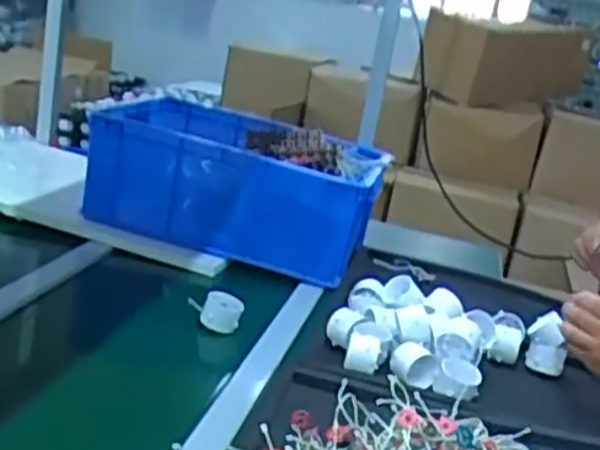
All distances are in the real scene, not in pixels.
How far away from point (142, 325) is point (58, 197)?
38.9cm

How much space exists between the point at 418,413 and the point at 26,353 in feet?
2.33

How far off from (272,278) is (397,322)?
320mm

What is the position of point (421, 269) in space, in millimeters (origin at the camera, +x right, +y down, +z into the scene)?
(214, 79, 1434)

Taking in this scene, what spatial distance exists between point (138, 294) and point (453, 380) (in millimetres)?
573

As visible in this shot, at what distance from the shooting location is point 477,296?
56.03 inches

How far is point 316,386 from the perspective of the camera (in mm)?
961

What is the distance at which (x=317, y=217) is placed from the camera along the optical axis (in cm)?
133.5

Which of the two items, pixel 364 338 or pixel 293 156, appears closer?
pixel 364 338

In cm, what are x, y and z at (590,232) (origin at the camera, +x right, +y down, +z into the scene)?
(42.2, 1.2, 116.9)

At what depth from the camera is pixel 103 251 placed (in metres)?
1.35

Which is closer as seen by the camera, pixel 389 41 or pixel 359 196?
pixel 359 196

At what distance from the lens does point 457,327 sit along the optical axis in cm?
105.7

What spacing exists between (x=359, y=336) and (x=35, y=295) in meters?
0.47

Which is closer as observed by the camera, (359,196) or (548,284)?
(359,196)

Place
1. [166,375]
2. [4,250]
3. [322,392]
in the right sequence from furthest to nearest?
1. [4,250]
2. [166,375]
3. [322,392]

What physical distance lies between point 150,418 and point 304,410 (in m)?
0.47

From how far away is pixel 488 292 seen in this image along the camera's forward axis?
1.44m

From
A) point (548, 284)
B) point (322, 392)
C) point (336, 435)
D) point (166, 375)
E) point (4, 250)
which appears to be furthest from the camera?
point (548, 284)

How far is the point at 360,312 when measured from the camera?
1127 millimetres

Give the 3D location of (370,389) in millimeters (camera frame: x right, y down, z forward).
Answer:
(84, 196, 967)

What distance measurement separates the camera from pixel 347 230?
4.497 ft

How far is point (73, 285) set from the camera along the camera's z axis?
1225 mm
